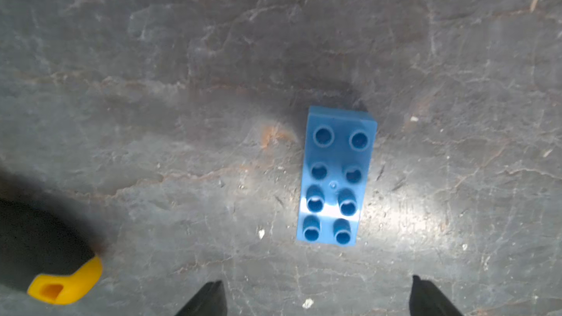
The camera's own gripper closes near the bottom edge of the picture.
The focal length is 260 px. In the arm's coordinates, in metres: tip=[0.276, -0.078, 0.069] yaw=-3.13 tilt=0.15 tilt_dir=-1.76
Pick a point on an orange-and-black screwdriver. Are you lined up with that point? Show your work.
Orange-and-black screwdriver: pixel (15, 243)
Spot straight below the gripper: (311, 238)
Offset right in the picture ≈ -0.156 m
Offset up in the picture ≈ -0.005 m
Picture right, in the arm's axes = (cos(yaw), sin(yaw)) = (cos(-3.13), sin(-3.13)) = (-1.000, -0.012)
Picture up, in the arm's axes = (-sin(yaw), cos(yaw)) = (0.012, -1.000)
Move = offset right × picture right + offset up × picture up = -0.156 × (-1.000, -0.012) + (-0.005) × (0.012, -1.000) = (0.156, 0.007) m
Target = tip + move = (0.276, -0.078) + (0.156, 0.007) = (0.432, -0.071) m
Length of the move = √(0.156² + 0.007²) = 0.156 m
Lined up (within 0.02 m)? 0.156 ≥ 0.02, so no
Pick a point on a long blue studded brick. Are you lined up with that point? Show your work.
Long blue studded brick: pixel (339, 134)
Spot straight below the gripper: (311, 238)
Offset right in the picture ≈ 0.013 m
Offset up in the picture ≈ 0.049 m
Picture right, in the arm's axes = (cos(yaw), sin(yaw)) = (cos(-3.13), sin(-3.13)) = (-1.000, -0.012)
Picture up, in the arm's axes = (-sin(yaw), cos(yaw)) = (0.012, -1.000)
Move = offset right × picture right + offset up × picture up = 0.013 × (-1.000, -0.012) + 0.049 × (0.012, -1.000) = (-0.012, -0.049) m
Target = tip + move = (0.276, -0.078) + (-0.012, -0.049) = (0.264, -0.127) m
Length of the move = √((-0.012)² + (-0.049)²) = 0.050 m
Lined up (within 0.02 m)? 0.050 ≥ 0.02, so no
